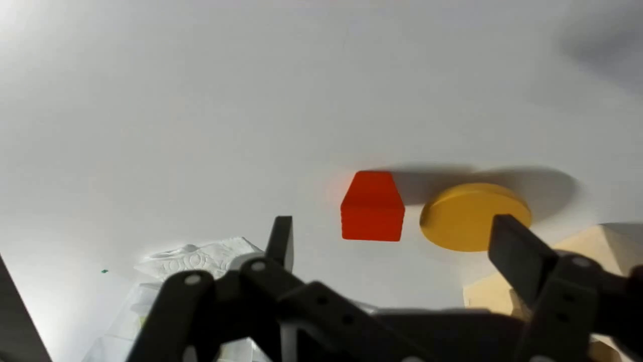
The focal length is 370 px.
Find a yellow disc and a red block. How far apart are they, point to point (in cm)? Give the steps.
Yellow disc: pixel (456, 217), depth ≈ 25.5 cm
Red block: pixel (371, 204), depth ≈ 23.6 cm
Offset across the image ≈ 6.2 cm
Depth offset = 25.5 - 23.6 = 1.9 cm
Distance = √(offset across the image² + depth offset²) = √(6.2² + 1.9²) = 6.5 cm
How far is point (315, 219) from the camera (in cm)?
30.9
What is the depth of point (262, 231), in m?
0.331
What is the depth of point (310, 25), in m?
0.177
